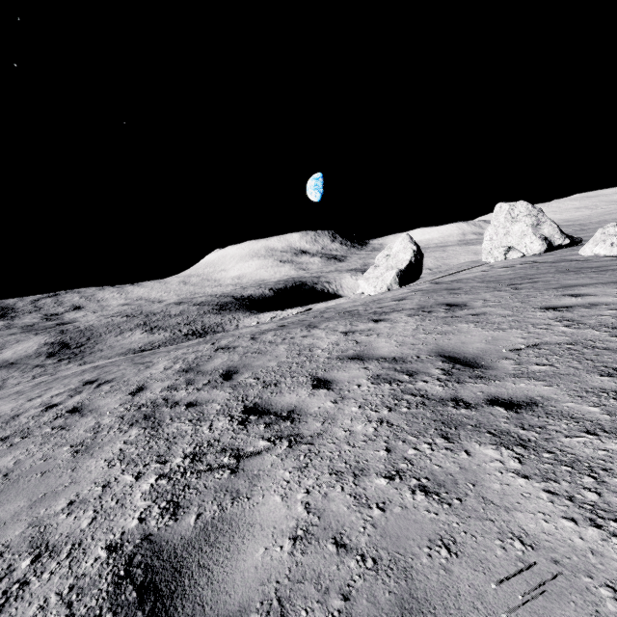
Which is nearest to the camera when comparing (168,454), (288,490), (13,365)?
(288,490)

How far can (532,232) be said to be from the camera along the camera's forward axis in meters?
27.9

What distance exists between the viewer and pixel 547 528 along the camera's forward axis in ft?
5.38

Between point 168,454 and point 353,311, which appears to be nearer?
point 168,454

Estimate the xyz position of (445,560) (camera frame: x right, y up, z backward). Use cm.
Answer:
(70, -128, -157)

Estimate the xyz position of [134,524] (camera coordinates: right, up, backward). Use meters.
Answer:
(-1.29, -1.61, -2.29)

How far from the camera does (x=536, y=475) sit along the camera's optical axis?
2.01 metres

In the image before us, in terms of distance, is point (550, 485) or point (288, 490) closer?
point (550, 485)

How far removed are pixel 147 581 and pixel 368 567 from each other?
1.27 meters

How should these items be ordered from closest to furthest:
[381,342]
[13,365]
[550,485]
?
[550,485] < [381,342] < [13,365]

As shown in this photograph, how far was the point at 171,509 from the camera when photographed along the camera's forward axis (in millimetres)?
2379

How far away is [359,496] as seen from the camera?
2.13 metres

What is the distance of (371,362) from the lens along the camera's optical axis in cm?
502

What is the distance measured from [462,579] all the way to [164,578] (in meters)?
1.62

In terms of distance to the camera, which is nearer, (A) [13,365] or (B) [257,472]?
(B) [257,472]

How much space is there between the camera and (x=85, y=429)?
459cm

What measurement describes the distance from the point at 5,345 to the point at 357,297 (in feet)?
292

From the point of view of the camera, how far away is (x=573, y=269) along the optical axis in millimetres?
10297

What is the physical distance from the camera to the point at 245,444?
10.3 feet

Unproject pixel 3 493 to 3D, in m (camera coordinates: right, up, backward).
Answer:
(-3.13, -1.89, -3.16)

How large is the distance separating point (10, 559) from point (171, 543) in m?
1.25

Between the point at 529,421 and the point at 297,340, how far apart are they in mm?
5894

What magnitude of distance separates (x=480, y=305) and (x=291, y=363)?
15.7ft
